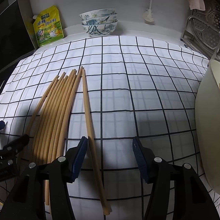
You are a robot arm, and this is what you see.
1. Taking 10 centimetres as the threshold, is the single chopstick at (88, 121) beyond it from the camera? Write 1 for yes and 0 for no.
1
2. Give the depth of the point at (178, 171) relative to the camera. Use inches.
about 2.3 inches
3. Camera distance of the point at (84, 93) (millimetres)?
about 161 millimetres
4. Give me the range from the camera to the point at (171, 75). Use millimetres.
about 186 millimetres
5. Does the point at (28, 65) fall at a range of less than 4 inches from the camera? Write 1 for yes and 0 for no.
0
